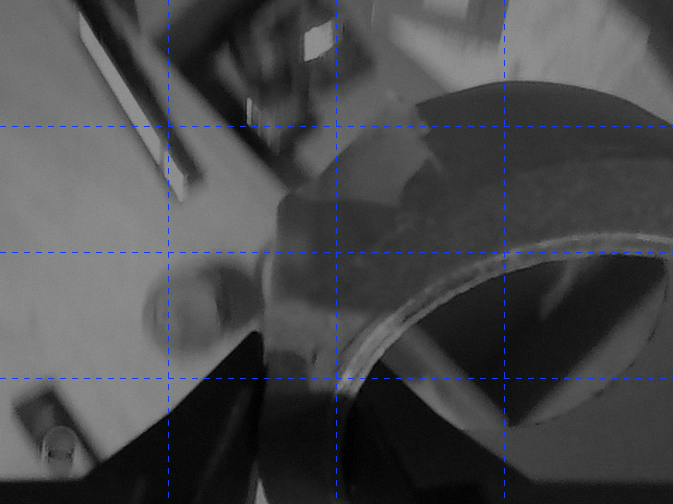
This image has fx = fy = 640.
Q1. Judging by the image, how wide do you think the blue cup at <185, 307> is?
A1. 36 millimetres

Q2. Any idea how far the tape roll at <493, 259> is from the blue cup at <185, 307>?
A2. 187 millimetres

